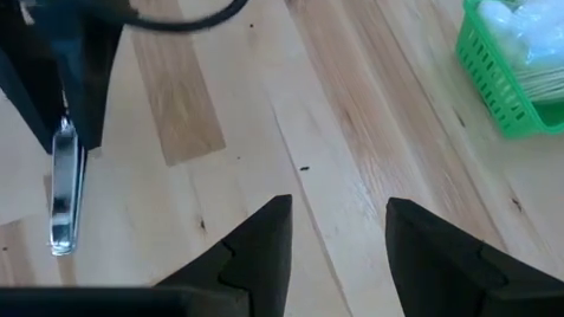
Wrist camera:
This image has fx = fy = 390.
Give the true size of the clipper along its longest axis. Answer in a sentence.
At its longest, the clipper measures roughly 68mm.
From this vantage point, how far off is the clipper? Answer in a sentence.
The clipper sits 187mm from the camera.
